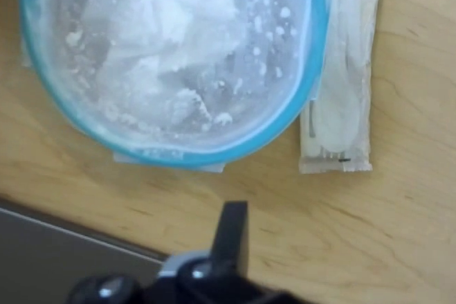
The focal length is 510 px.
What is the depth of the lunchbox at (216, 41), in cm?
27.2
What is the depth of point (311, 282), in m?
0.418
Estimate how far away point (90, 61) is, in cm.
27.9
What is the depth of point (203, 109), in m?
0.291
